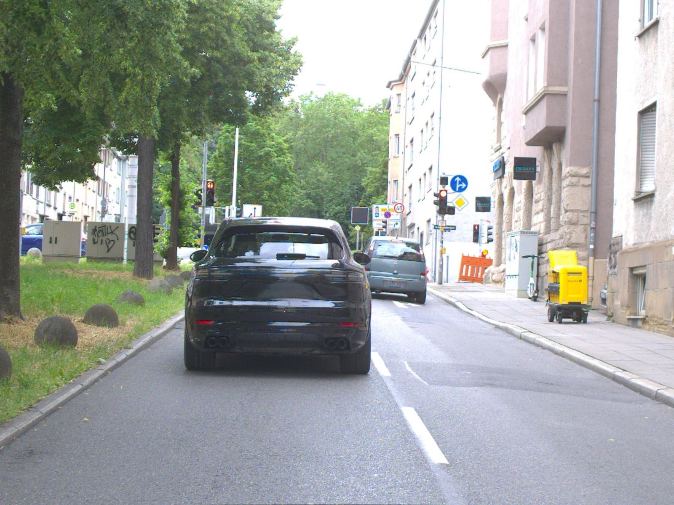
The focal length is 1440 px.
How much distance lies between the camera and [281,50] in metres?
35.1

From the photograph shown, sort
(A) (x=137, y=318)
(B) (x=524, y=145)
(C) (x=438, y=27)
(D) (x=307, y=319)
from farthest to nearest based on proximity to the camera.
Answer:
(C) (x=438, y=27) > (B) (x=524, y=145) > (A) (x=137, y=318) > (D) (x=307, y=319)

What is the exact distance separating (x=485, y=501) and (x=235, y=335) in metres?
6.20

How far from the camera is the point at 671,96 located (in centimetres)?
2639

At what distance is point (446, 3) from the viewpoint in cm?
7328

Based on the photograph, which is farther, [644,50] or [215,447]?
[644,50]

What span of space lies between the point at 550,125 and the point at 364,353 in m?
23.2

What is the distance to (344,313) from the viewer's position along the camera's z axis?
1442 centimetres

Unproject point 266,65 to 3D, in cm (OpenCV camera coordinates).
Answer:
(-160, -423, 3265)

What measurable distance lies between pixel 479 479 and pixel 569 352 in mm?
12695

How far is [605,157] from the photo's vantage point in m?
34.8

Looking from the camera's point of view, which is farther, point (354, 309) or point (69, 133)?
point (69, 133)

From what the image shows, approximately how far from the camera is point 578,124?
35576mm

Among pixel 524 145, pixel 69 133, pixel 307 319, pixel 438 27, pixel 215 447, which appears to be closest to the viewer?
pixel 215 447

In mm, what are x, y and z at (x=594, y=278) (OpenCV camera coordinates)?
(5102, 509, 28735)

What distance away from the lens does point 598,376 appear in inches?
732

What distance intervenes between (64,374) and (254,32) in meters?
23.7

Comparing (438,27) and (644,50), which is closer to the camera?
(644,50)

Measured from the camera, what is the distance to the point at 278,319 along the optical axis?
46.7 feet

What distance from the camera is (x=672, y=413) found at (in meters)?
14.7

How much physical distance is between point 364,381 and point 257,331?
138cm

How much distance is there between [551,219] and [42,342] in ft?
81.8

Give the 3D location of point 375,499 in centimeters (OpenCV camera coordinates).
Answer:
(22, 142, 837)
